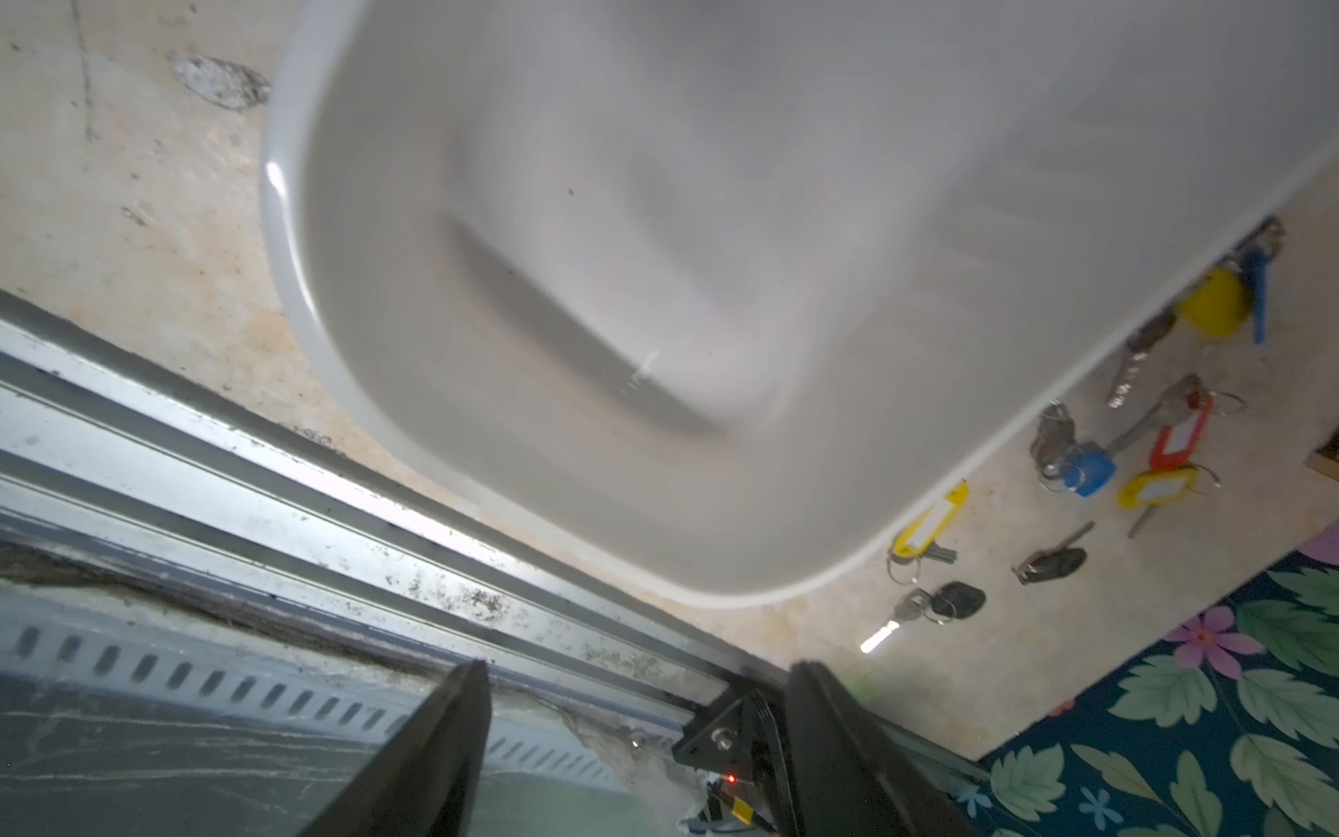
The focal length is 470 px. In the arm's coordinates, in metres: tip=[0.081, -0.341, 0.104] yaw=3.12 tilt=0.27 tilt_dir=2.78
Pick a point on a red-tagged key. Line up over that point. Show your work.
Red-tagged key: pixel (1178, 440)
Going straight down, the gripper lands at: (590, 424)
Offset right in the picture ≈ 0.340 m
Offset up in the picture ≈ -0.061 m
Picture right, in the arm's axes = (cos(yaw), sin(yaw)) = (cos(3.12), sin(3.12)) = (-1.000, 0.022)
Picture up, in the arm's axes = (-sin(yaw), cos(yaw)) = (-0.022, -1.000)
Move = offset right × picture right + offset up × picture up = 0.340 × (-1.000, 0.022) + (-0.061) × (-0.022, -1.000) = (-0.339, 0.068) m
New position = tip + move = (0.081, -0.341) + (-0.339, 0.068) = (-0.258, -0.273) m
Distance to move = √((-0.339)² + 0.068²) = 0.346 m
Lined up before the move (within 0.02 m)? 0.346 ≥ 0.02, so no
